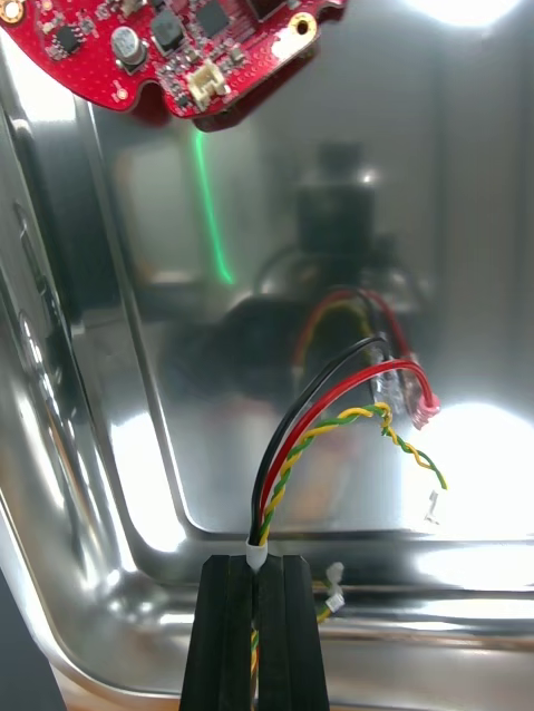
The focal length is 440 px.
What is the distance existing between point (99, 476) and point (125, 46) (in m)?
0.14

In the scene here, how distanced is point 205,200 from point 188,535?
0.400 ft

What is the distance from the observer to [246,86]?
0.10m

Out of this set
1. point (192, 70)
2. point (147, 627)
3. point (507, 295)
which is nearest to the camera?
point (192, 70)

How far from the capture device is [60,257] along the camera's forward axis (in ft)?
0.45

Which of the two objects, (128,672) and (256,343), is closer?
(256,343)

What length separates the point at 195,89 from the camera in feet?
0.34

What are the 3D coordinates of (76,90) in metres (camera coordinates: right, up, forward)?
(-0.047, 0.065, 0.106)

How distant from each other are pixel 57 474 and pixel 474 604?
0.514 feet

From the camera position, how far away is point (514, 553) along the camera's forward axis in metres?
0.15

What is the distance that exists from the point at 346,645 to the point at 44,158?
0.628 feet

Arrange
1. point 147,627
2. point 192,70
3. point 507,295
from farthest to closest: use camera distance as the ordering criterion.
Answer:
1. point 147,627
2. point 507,295
3. point 192,70

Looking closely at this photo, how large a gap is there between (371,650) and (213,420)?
0.10m

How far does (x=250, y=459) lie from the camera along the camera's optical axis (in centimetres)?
15.4

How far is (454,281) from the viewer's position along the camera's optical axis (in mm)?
125

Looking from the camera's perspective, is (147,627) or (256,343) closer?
(256,343)

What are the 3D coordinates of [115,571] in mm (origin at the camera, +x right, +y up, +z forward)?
(-61, -86, 174)

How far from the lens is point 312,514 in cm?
15.7

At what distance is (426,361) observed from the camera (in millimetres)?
134

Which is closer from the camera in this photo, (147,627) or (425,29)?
(425,29)

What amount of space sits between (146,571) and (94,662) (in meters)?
0.04

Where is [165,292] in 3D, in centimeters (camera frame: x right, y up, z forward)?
(-3.2, 2.0, 13.8)

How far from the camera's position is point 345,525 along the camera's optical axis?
0.515 ft
